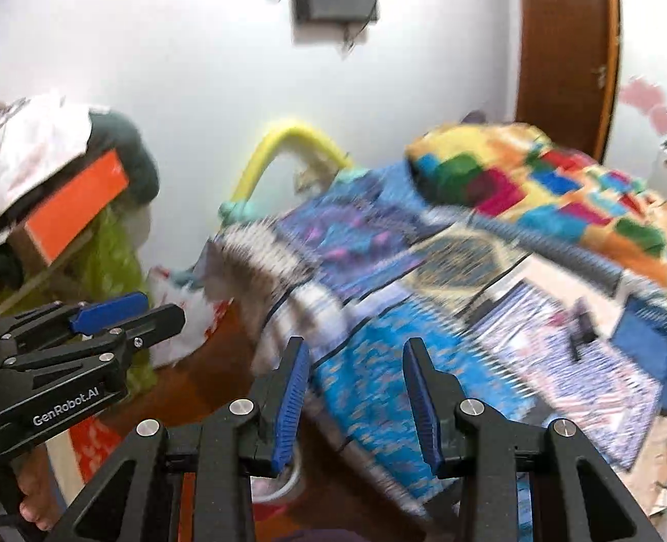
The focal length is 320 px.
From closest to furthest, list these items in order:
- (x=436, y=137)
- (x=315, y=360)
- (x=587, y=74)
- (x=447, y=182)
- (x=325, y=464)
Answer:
(x=315, y=360), (x=325, y=464), (x=447, y=182), (x=436, y=137), (x=587, y=74)

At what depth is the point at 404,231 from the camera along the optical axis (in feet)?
1.840

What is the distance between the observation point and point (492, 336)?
384mm

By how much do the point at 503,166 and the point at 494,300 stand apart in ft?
1.611

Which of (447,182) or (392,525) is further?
(447,182)

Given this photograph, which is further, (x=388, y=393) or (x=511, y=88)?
(x=511, y=88)

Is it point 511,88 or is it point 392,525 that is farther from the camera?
point 511,88

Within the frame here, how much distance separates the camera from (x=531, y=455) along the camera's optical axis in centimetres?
5.9

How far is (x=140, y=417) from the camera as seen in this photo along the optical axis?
2.508ft

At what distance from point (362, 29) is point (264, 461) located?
1.563m

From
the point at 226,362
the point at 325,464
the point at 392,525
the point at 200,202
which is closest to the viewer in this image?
the point at 392,525

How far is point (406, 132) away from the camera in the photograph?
1646mm

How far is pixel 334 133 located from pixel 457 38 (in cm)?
117.8

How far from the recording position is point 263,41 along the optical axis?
3.024 ft

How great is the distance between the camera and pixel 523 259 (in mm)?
494

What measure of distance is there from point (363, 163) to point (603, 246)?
126.7 cm

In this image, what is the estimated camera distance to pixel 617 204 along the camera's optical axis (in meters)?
0.613

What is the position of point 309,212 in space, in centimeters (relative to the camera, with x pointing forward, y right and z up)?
(60.8, -4.7, 11.3)

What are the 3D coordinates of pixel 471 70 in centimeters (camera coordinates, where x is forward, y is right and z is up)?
(174.2, 95.2, 142.1)

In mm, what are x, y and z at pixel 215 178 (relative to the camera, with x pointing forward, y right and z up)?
(1091, -446, 344)

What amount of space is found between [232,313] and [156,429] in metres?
1.070

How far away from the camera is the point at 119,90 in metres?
0.704

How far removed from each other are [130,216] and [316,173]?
818 mm
